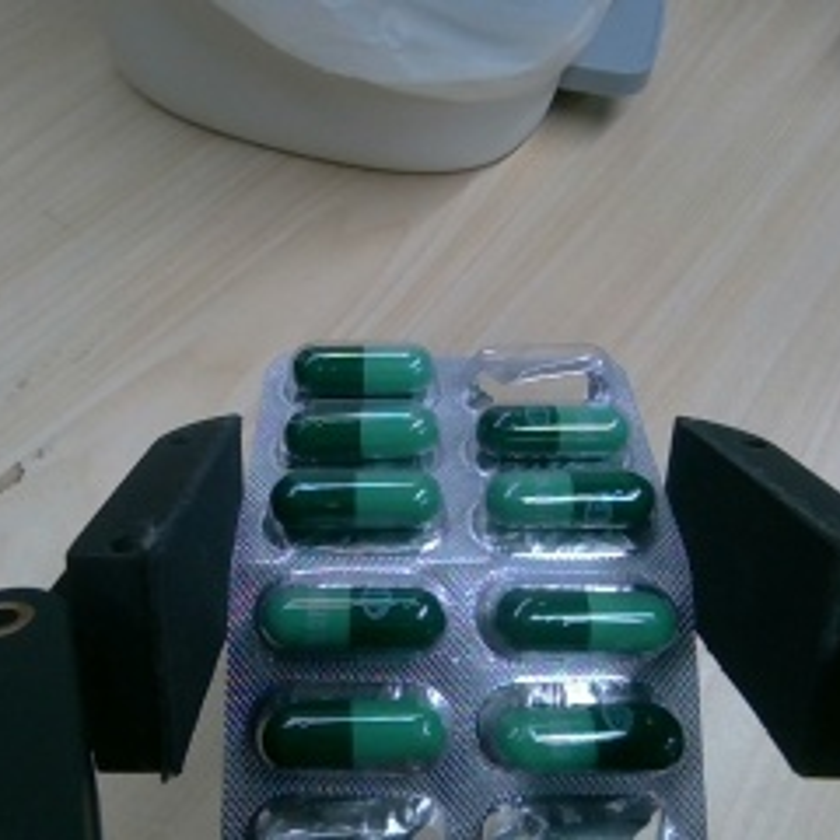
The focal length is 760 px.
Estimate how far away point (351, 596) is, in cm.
7.7
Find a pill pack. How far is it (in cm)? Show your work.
Position in the image: (463, 663)
Opposite edges: (232, 591), (687, 591)
Apparent size = 687 - 232 = 455 px
Real size ~ 4.8 cm
Depth = focal length * real size / apparent size = 760 * 4.8 / 455 = 8.0 cm
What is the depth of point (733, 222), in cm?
27.9
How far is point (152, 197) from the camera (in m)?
0.269
